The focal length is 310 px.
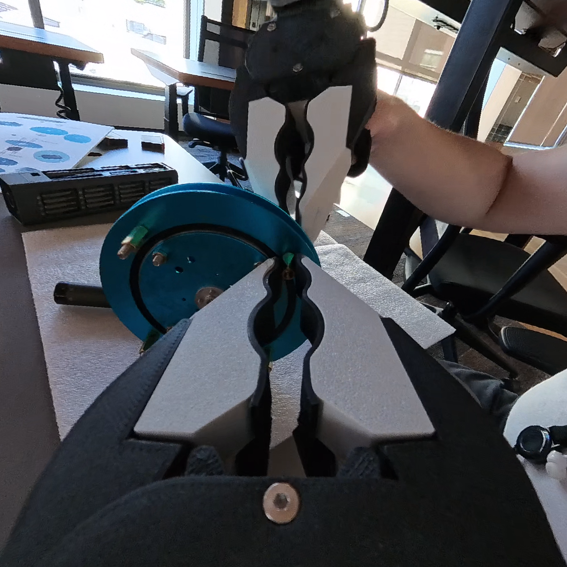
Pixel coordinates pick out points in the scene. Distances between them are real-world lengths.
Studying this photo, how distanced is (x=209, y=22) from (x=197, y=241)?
8.268 ft

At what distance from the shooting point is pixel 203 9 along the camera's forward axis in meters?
2.71

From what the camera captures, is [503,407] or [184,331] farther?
[503,407]

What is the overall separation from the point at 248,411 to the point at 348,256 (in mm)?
319

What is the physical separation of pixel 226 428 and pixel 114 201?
1.180ft

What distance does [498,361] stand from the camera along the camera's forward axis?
1185 mm

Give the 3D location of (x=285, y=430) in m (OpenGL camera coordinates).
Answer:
(0.001, -0.087, -0.180)

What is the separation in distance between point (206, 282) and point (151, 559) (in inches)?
4.92

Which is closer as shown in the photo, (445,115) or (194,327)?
(194,327)

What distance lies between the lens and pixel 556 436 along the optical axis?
24.3cm

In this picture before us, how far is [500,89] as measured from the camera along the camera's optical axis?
4360mm

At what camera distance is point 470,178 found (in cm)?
34.5

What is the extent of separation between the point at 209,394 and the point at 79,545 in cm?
3.2

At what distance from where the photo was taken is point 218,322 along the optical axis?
0.311 ft

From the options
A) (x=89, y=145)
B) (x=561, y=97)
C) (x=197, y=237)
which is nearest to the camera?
(x=197, y=237)

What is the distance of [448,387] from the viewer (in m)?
0.07

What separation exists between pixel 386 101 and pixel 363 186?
10.327ft

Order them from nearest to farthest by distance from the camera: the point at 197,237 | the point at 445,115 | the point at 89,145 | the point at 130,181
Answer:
the point at 197,237
the point at 130,181
the point at 89,145
the point at 445,115

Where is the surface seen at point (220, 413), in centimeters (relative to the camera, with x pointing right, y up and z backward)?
(-1.4, -2.9, -6.8)

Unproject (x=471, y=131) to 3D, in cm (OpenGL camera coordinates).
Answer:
(43.9, 35.5, -71.8)

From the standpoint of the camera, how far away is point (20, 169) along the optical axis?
39.6 cm

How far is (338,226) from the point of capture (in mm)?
2234

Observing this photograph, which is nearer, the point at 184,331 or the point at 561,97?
the point at 184,331
